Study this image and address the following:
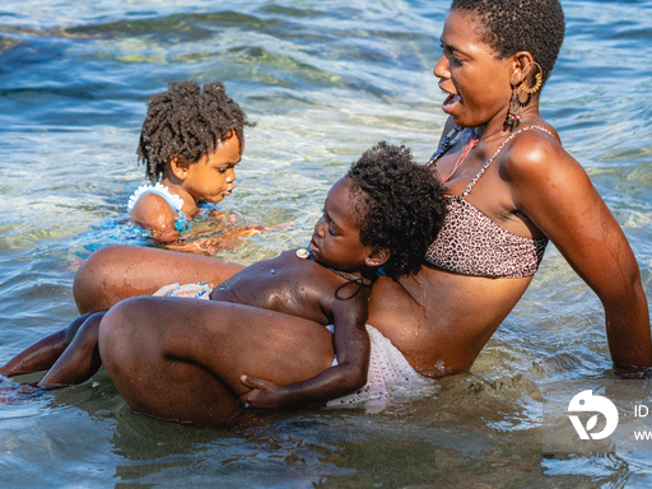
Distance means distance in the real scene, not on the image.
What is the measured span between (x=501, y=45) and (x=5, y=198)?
4.48 metres

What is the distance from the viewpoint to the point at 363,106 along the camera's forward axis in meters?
9.04

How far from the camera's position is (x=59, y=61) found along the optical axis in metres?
10.3

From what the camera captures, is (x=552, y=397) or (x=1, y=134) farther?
(x=1, y=134)

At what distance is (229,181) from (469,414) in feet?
10.2

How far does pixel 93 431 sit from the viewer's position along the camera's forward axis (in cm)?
326

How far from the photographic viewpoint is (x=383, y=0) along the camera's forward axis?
13.1 meters

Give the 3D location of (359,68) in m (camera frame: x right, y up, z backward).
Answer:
(0.40, 2.09, -10.29)

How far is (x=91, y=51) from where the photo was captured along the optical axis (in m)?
10.7

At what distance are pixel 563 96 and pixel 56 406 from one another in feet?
24.3

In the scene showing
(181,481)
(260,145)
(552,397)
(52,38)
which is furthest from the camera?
(52,38)

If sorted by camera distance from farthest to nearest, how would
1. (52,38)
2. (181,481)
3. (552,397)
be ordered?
1. (52,38)
2. (552,397)
3. (181,481)

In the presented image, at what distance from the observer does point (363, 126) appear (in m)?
8.44

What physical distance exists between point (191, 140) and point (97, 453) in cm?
309

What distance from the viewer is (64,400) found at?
3513 millimetres

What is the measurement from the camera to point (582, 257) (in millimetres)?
3173

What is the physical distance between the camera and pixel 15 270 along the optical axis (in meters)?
5.16

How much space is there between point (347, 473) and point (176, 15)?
984 centimetres

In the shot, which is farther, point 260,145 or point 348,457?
point 260,145

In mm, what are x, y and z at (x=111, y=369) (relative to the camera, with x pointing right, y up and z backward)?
(-757, -443, -3096)

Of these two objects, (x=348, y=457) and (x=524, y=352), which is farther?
(x=524, y=352)

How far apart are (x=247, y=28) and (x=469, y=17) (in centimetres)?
867

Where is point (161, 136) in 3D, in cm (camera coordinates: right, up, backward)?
(-113, 74, -595)
